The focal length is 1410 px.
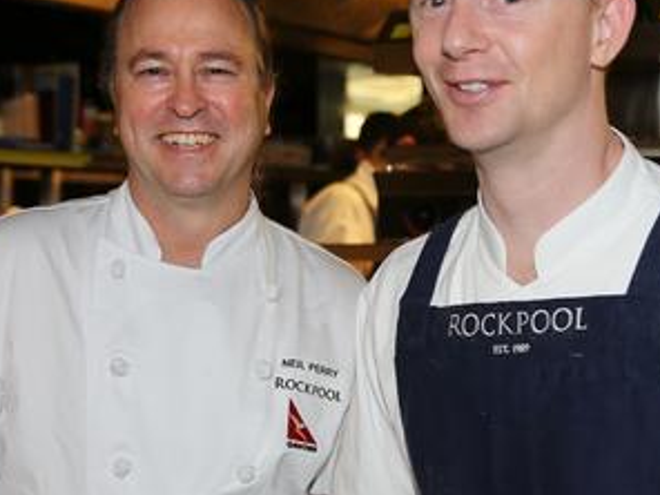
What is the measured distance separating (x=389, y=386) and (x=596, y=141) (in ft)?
1.29

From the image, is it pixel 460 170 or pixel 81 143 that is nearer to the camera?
pixel 460 170

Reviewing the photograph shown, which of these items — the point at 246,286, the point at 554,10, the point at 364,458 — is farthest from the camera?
the point at 246,286

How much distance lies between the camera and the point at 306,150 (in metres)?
6.81

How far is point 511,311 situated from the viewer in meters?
1.54

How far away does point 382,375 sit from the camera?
171 centimetres

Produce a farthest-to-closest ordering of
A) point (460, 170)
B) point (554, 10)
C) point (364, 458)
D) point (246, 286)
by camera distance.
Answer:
point (460, 170), point (246, 286), point (364, 458), point (554, 10)

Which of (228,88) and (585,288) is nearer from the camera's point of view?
(585,288)

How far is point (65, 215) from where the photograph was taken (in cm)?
211

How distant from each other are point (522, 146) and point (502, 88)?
83 mm

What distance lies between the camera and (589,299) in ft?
4.90

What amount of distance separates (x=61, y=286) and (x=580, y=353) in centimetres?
84

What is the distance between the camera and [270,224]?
7.16 feet

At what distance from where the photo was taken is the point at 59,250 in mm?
2040

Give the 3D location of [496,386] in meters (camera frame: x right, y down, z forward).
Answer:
(0.18, 0.15, 1.54)

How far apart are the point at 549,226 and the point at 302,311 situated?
58 cm

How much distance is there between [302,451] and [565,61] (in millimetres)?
750

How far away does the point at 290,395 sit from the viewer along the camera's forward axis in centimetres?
198

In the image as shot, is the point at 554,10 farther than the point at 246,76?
No

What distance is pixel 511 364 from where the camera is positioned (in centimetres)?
153

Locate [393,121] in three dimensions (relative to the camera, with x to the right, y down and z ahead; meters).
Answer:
(0.24, -0.47, 5.30)

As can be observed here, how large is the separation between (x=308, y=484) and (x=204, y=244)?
1.25 ft

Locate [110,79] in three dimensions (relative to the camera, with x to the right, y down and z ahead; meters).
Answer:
(-0.32, -0.25, 2.08)
